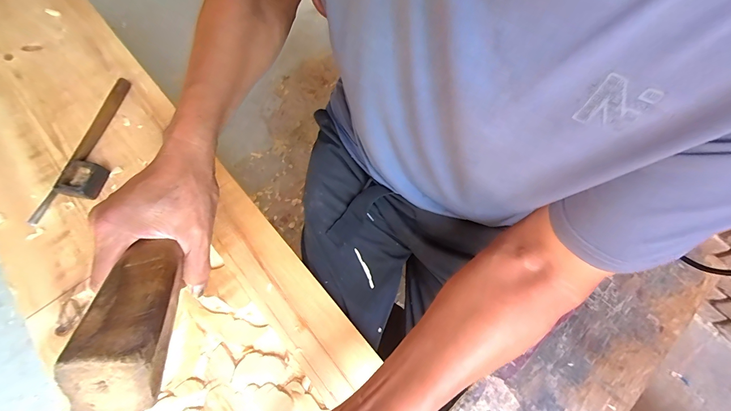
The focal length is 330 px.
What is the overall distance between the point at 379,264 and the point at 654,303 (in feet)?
1.299

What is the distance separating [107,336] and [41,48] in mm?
723

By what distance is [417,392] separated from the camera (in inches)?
9.91

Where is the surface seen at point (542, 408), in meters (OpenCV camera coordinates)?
(0.221, 0.253, 0.409)

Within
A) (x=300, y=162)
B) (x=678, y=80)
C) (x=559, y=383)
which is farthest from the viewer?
(x=300, y=162)

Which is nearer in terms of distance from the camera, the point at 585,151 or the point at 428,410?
the point at 585,151

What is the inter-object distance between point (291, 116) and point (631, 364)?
47.27 inches

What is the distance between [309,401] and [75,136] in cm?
53.3

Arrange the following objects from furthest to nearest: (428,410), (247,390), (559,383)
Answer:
1. (559,383)
2. (247,390)
3. (428,410)

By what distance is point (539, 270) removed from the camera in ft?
0.945

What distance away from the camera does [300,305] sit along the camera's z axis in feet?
1.339

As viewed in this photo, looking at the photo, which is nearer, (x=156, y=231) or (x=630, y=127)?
(x=630, y=127)

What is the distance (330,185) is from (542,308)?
0.303m

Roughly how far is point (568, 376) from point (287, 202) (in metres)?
0.905

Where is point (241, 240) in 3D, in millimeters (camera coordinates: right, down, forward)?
(-170, 49, 451)

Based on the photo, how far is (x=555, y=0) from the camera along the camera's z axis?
0.163 m

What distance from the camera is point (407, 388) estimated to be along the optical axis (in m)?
0.255

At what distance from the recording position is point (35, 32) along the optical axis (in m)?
0.617

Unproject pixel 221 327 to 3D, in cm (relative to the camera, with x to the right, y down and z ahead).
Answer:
(-17.8, 15.1, 40.5)

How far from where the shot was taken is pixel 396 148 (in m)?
0.338

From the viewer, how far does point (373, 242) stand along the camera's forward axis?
46.9cm

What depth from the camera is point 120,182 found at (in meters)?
0.483

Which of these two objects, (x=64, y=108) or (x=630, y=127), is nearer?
(x=630, y=127)
